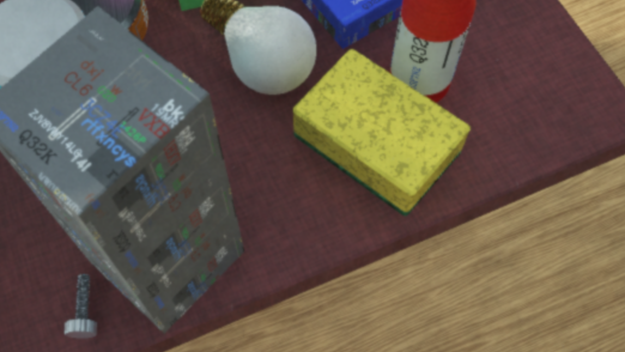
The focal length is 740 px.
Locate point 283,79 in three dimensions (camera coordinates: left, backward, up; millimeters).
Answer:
(20, -493, 64)

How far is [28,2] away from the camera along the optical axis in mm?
414

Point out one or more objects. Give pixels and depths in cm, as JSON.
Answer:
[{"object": "bottle", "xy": [436, 17], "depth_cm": 44.3}, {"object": "sponge", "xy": [378, 131], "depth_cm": 47.8}]

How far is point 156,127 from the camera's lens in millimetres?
297

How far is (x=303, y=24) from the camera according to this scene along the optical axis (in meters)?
0.497

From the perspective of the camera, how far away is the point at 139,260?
35.4 cm

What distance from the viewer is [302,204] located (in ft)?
1.623

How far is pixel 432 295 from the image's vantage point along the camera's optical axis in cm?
122.5

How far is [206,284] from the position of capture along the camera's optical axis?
0.460m

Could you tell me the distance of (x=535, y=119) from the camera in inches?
20.61
